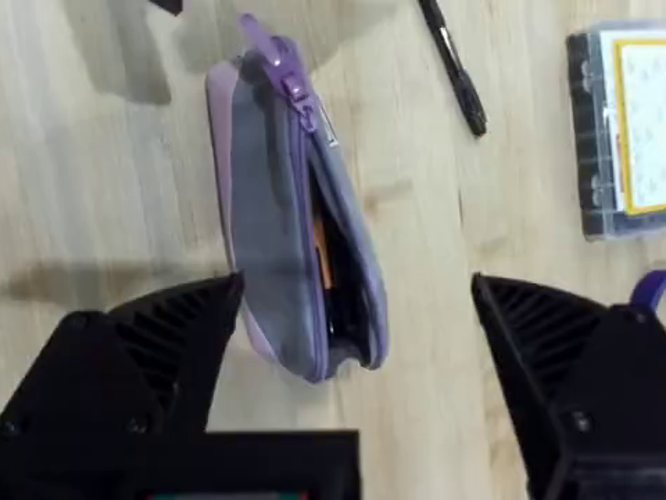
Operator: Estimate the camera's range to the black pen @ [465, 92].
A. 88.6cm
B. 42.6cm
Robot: B
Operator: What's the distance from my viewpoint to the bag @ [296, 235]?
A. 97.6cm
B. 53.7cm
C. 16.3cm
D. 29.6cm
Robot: D
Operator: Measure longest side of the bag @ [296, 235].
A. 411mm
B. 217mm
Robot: B
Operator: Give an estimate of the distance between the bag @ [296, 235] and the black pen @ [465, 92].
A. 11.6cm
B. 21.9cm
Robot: B
